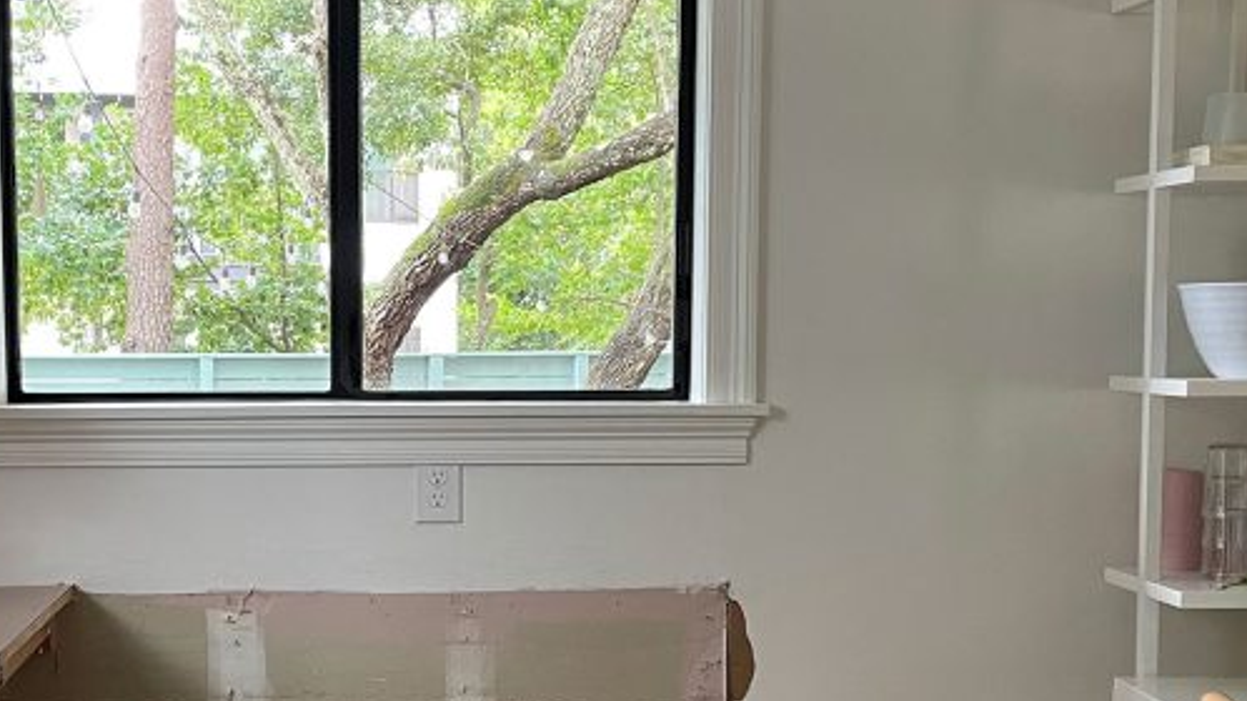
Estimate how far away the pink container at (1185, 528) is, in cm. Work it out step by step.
Edge pixels: (1183, 467), (1179, 577)
Real span ~ 17.1 cm
Span in the image = sqrt((1183 - 1179)**2 + (577 - 467)**2) = 110 px
Focal length ~ 1920 px
Distance = focal length * real span / span in the image = 1920 * 17.1 / 110 = 298.5 cm
